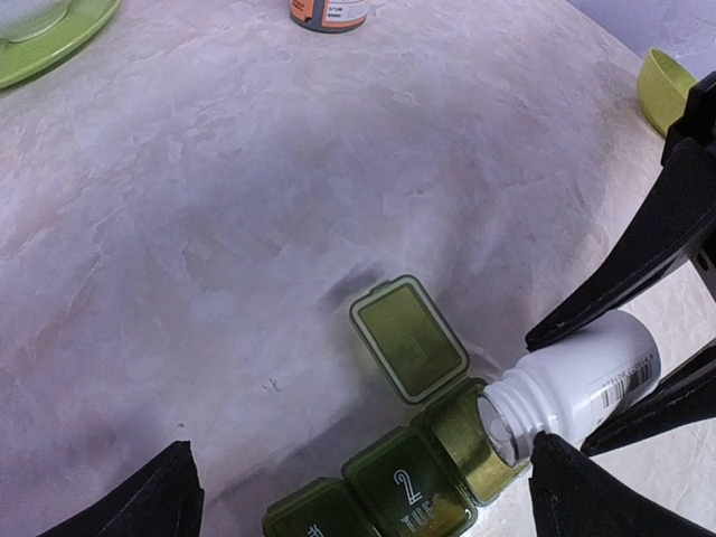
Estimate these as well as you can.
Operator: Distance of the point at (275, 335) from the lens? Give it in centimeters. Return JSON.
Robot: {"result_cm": 14.2}
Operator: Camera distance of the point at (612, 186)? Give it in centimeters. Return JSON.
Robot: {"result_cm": 22.3}
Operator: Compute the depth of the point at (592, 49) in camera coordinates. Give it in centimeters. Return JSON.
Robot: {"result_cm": 32.3}
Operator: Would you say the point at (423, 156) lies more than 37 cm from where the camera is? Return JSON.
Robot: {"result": false}
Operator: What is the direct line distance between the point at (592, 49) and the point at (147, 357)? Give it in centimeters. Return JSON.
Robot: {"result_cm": 46.1}
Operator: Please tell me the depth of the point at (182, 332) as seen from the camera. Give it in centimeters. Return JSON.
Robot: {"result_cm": 13.5}
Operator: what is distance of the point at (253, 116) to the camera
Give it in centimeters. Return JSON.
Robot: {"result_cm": 18.4}
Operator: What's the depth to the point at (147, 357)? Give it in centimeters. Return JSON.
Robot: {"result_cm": 12.8}
